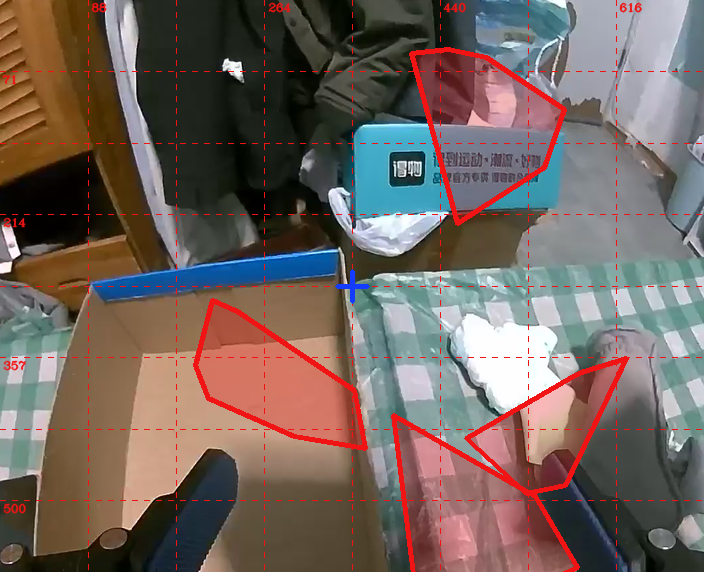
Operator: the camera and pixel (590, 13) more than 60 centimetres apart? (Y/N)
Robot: Y
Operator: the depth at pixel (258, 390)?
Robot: Looks like 35.9 centimetres.
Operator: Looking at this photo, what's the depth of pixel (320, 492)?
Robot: That's 29.5 centimetres.
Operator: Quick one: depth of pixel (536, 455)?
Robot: 29.5 centimetres from the camera.
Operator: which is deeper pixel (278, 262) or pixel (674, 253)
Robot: That would be pixel (674, 253).
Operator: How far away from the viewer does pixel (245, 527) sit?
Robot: Its depth is about 27.6 centimetres.
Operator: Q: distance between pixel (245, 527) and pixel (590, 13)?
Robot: roughly 197.0 centimetres
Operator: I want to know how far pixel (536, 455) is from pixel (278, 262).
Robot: My estimate is 26.2 centimetres.
